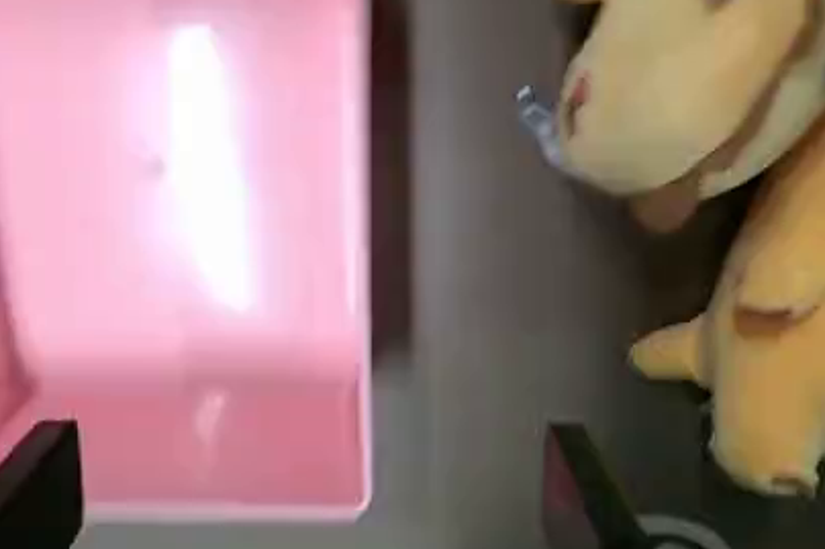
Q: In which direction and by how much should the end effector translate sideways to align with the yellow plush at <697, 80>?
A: Right: 5.5 inches.
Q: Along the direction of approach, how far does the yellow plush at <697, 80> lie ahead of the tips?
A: 6.6 inches.
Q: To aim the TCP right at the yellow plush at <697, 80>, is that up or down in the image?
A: Up.
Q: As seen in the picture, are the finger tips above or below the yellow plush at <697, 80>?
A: Below.
